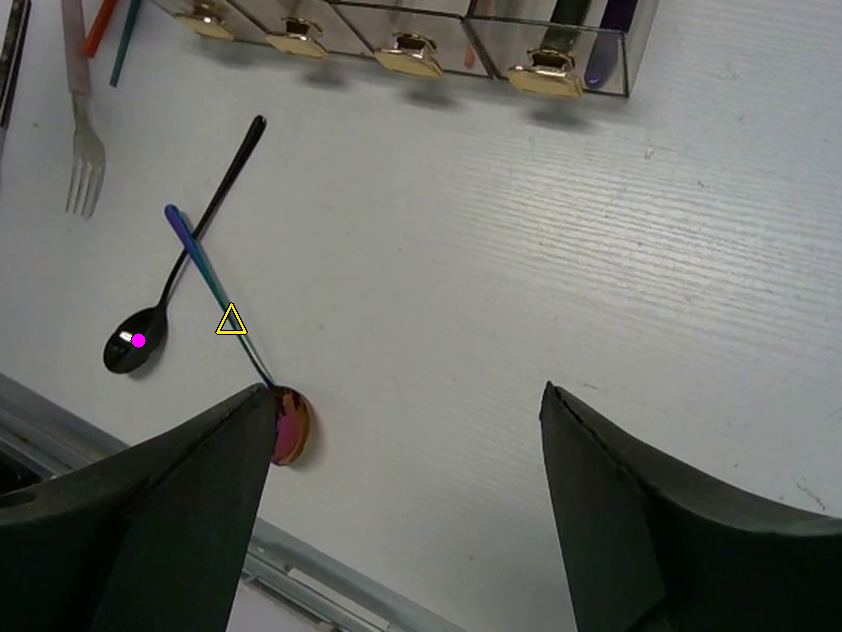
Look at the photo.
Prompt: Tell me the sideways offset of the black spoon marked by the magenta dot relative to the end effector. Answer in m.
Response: 0.202 left

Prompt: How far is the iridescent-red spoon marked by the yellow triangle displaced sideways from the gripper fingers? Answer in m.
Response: 0.133 left

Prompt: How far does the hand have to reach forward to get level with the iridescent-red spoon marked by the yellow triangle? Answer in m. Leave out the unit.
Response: 0.179

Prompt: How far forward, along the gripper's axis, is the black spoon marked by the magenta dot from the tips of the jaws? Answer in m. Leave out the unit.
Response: 0.171

